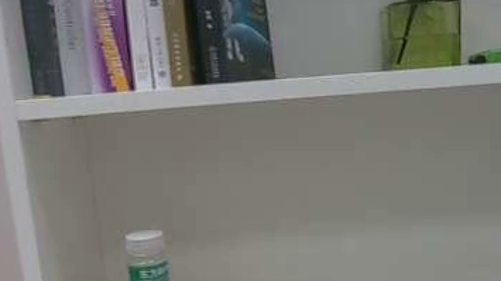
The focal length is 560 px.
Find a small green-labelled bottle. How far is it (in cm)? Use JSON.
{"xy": [421, 27], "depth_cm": 69.2}
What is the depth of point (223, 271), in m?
0.79
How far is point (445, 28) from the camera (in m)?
0.69
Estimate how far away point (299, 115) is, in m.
0.75
